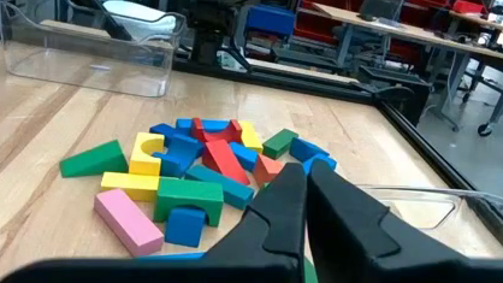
(1) Which side of the small blue block at 185,220, right or left from the camera's view, can a gripper come in from sideways with no risk of bumping the green block at 100,160?
Solution: Right.
(2) Does the green block at 100,160 sit sideways between the small blue block at 185,220 and the image's right edge?
Solution: No.
(3) From the camera's perspective, if the gripper moves sideways to knock the yellow block at 142,164 aside, is the gripper side farthest from the yellow block at 142,164 its left or right?
Solution: Right.
(4) Looking from the bottom of the picture upward, is the green block at 100,160 seen earlier than the small blue block at 185,220?
Solution: No.
(5) If I poke the yellow block at 142,164 on its right side, will it slide toward the centre of the photo?
Solution: No.
